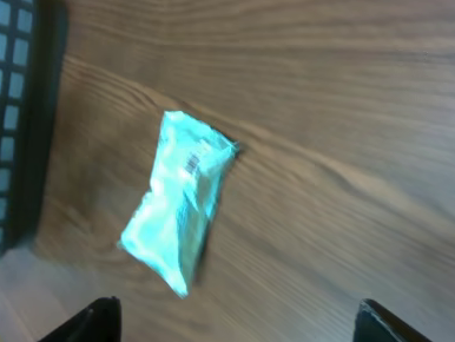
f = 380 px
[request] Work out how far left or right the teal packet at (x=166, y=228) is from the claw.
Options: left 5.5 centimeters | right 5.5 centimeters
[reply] left 5.5 centimeters
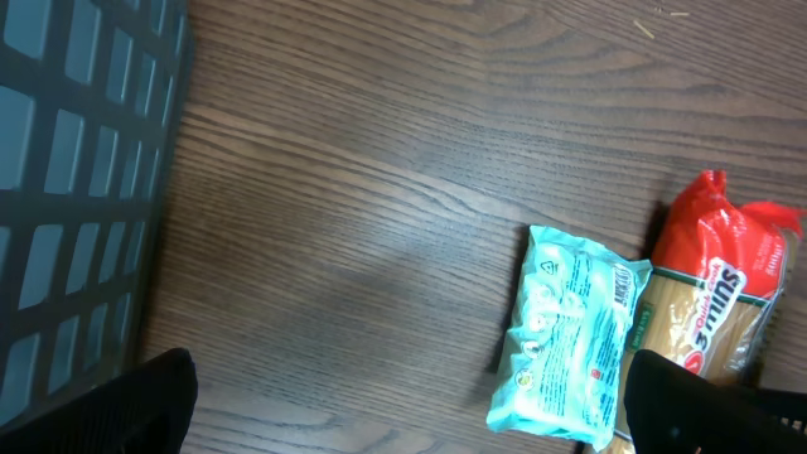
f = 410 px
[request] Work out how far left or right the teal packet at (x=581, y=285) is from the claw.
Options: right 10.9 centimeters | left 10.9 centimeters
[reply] right 10.9 centimeters
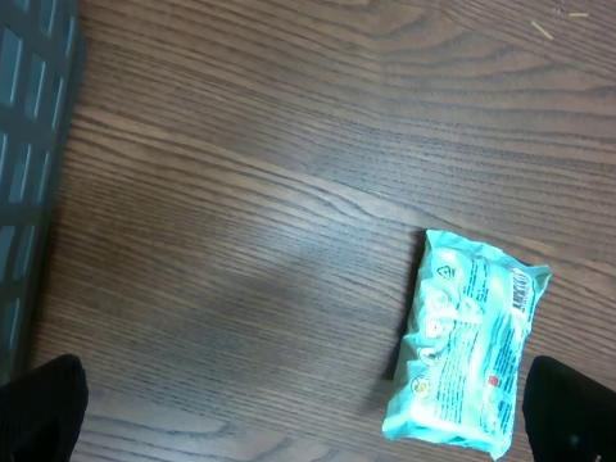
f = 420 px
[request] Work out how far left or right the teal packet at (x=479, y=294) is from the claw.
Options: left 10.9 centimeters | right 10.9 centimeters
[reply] right 10.9 centimeters
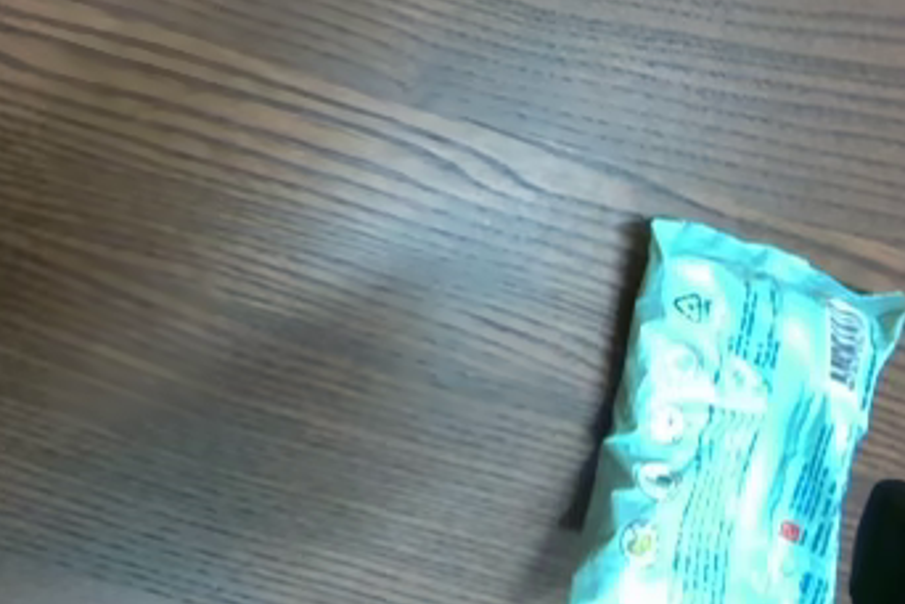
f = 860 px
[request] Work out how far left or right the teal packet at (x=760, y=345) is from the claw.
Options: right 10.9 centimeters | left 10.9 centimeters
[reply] right 10.9 centimeters
